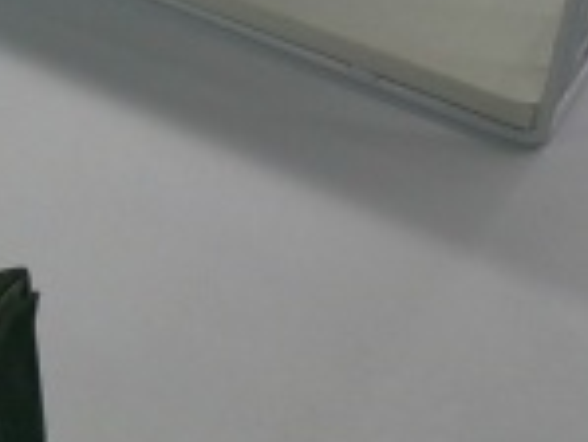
The distance from the camera to the surface at <21, 76> is 28.6 cm.
From where the picture was taken, the surface at <325, 29> is about 27.2 cm away.
Relative to the camera, the surface at <353, 100> sits at a depth of 27.1 cm.
